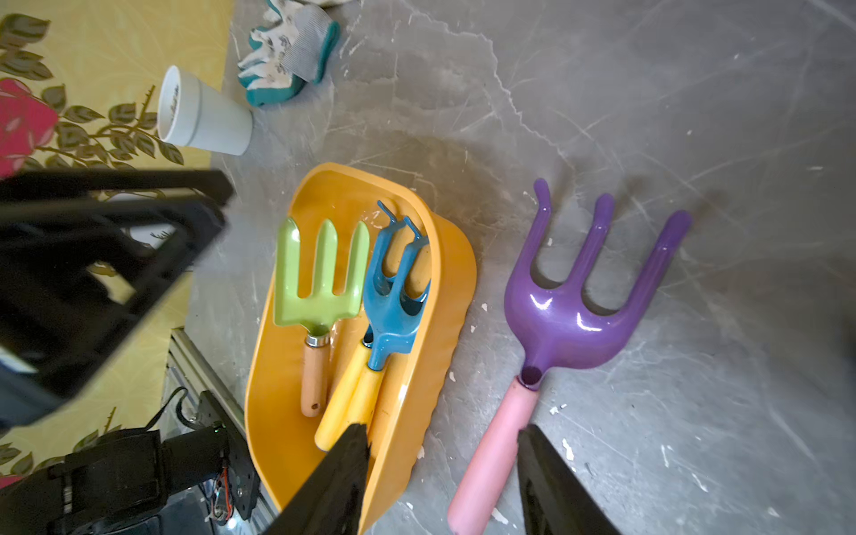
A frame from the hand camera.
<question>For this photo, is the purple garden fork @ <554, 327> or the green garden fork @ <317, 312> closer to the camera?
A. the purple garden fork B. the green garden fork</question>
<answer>A</answer>
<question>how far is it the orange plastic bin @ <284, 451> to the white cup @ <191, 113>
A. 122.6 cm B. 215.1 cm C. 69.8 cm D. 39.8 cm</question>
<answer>D</answer>
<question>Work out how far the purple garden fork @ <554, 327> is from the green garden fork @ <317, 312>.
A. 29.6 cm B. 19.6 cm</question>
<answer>B</answer>
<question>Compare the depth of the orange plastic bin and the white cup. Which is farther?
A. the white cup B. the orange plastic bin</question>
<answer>A</answer>
